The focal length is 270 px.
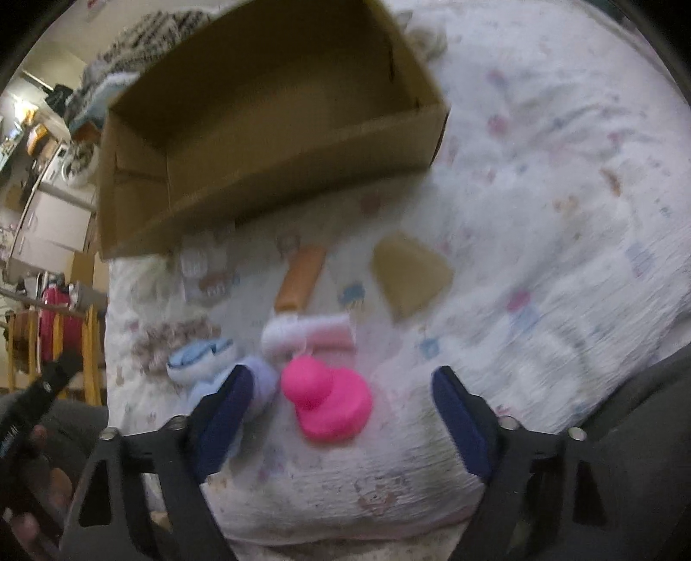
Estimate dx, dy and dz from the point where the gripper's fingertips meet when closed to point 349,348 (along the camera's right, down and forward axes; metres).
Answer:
(0.002, -0.006, 0.035)

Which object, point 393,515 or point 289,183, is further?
point 289,183

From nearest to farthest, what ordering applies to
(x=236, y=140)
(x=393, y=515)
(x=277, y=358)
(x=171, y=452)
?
(x=171, y=452)
(x=393, y=515)
(x=277, y=358)
(x=236, y=140)

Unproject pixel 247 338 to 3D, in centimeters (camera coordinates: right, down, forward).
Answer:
(-7.5, 3.0, 19.6)

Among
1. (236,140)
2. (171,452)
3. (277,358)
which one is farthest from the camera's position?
(236,140)

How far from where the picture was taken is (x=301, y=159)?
0.404ft

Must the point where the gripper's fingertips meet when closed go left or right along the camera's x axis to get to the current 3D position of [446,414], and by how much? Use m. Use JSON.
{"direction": "right", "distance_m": 0.040}

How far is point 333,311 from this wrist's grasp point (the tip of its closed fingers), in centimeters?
5.4

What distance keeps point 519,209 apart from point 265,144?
0.728 feet

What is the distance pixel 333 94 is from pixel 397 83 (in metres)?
0.062

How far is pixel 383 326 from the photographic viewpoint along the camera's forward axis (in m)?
0.159

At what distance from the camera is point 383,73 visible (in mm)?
181

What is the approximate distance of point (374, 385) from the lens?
148 mm

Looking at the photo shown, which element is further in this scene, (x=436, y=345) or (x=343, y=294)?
(x=343, y=294)

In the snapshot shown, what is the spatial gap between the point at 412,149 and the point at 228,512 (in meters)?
0.285

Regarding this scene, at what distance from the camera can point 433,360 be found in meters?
0.138

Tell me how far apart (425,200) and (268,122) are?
17.2 cm

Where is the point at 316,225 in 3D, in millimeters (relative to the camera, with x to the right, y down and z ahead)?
(-21, -56, 196)

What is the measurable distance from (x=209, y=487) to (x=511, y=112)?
0.419 metres

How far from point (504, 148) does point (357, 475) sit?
266mm

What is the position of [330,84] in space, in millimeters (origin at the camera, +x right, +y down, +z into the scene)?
(-13, -206, 193)

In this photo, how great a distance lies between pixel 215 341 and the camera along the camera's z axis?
0.170m

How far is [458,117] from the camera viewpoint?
0.600 feet

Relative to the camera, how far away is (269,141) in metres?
0.213

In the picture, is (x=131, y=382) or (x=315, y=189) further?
(x=131, y=382)

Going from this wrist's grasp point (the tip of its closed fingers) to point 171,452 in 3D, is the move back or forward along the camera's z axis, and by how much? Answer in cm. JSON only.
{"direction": "back", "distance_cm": 7.4}

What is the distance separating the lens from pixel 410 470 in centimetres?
11.3
